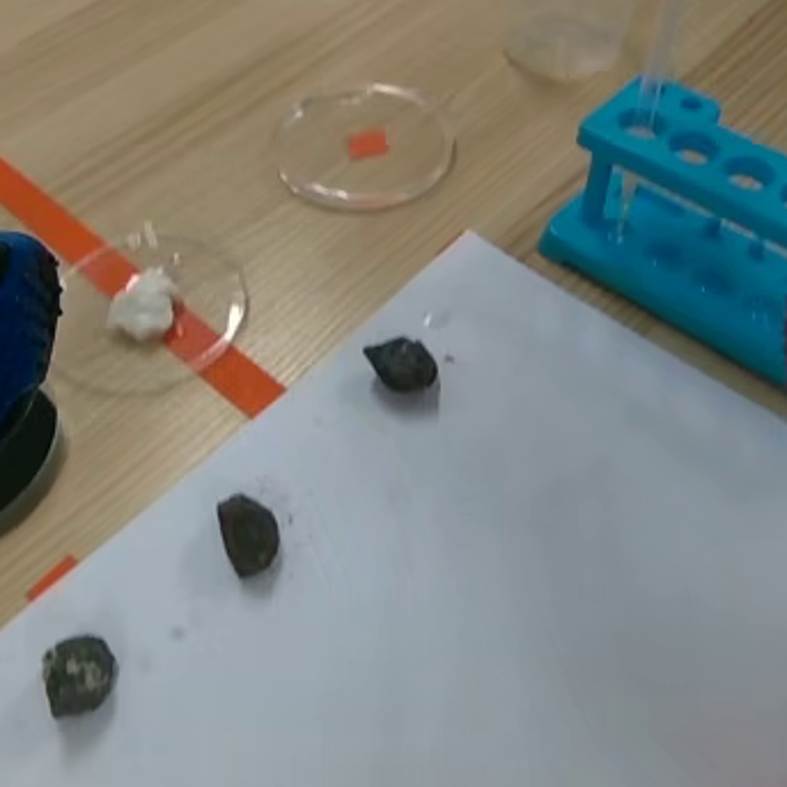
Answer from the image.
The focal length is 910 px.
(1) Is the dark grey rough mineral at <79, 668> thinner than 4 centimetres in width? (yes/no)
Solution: yes
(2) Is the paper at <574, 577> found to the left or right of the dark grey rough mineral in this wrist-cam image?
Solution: right
